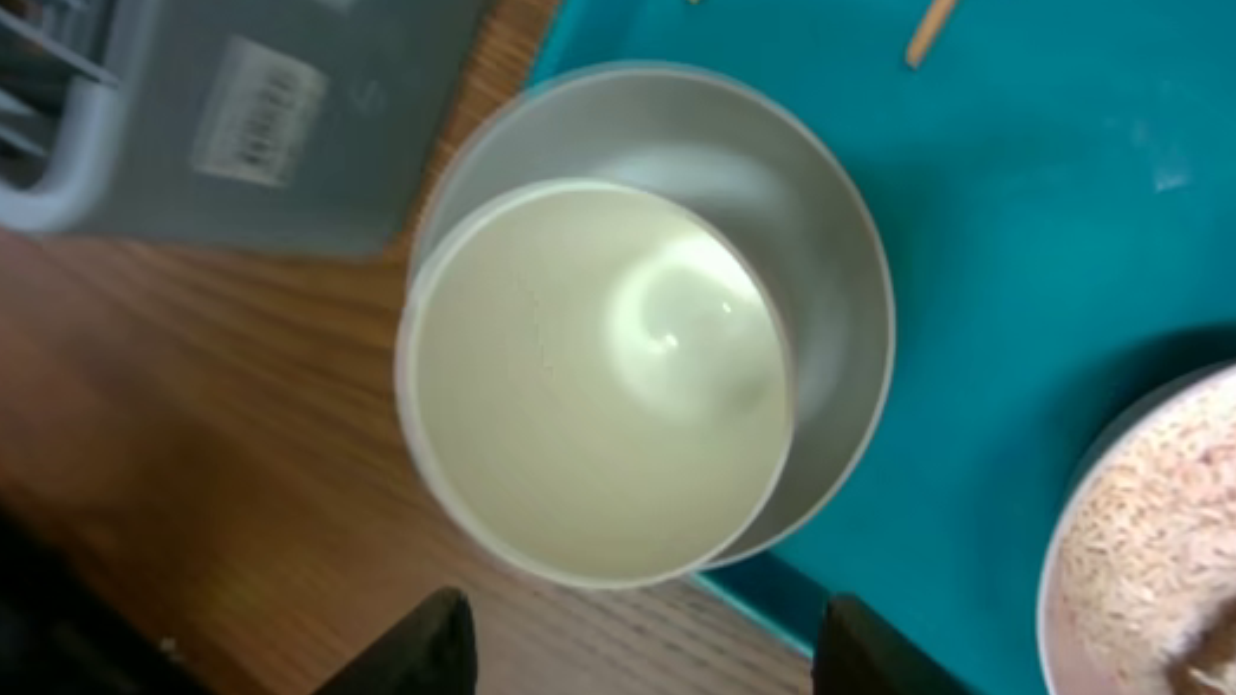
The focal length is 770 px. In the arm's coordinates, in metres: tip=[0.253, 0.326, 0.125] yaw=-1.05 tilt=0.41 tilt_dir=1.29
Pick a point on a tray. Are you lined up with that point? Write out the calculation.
Tray: pixel (1128, 164)
Going straight down, the gripper lands at: (777, 411)
Error right in the picture ≈ 0.084 m
Error up in the picture ≈ 0.067 m
Picture right, in the arm's axes = (cos(yaw), sin(yaw)) = (cos(-1.05), sin(-1.05)) = (0.498, -0.867)
Picture up, in the arm's axes = (-sin(yaw), cos(yaw)) = (0.867, 0.498)
Move = error right × picture right + error up × picture up = 0.084 × (0.498, -0.867) + 0.067 × (0.867, 0.498) = (0.100, -0.039) m
Goal = tip + move = (0.253, 0.326) + (0.100, -0.039) = (0.353, 0.287) m
Distance to move = √(0.100² + (-0.039)²) = 0.107 m
Lined up (within 0.02 m)? 0.107 ≥ 0.02, so no
